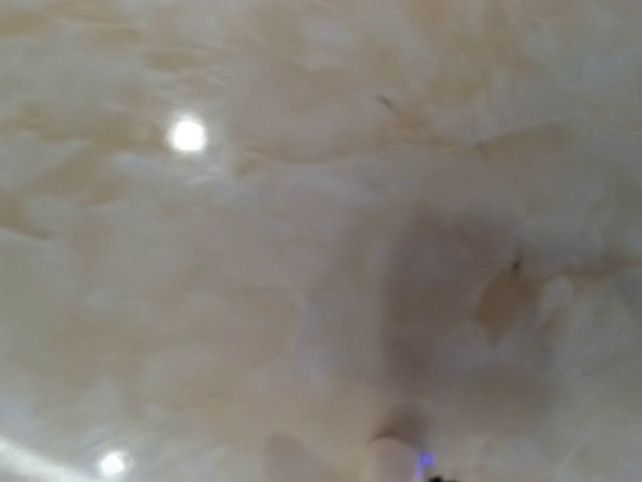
How far away does the blurred pale blob at (x=393, y=460) sit from the point where this was shot? -> 13.4cm
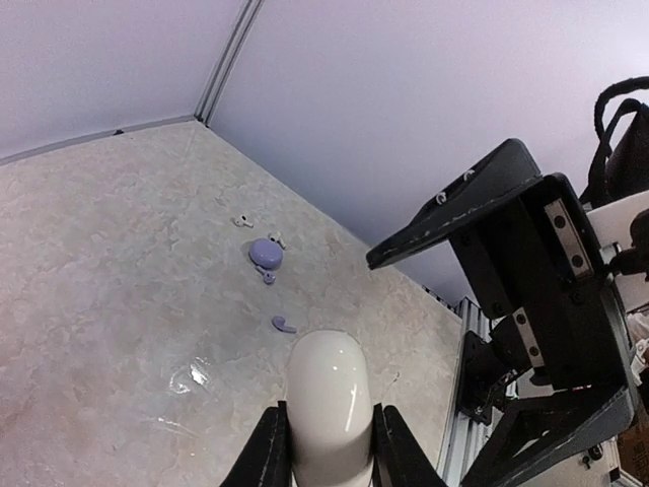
How far away does the lilac rounded case at (x=266, y=250) sit from the point where this was shot? -> 50.0cm
